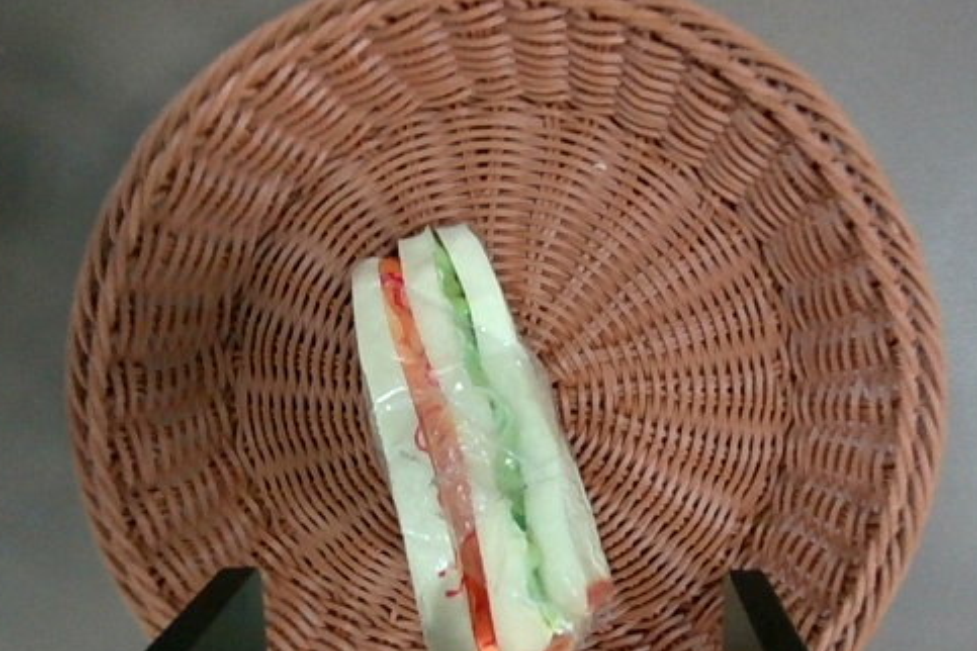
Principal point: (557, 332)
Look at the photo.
**Question:** Taking the point where the gripper's fingers meet when closed as the origin, give the x, y, z location of the sandwich in centimetres along the camera axes, x forward, y right, z up.
**Answer:** (5.5, -0.9, 1.5)

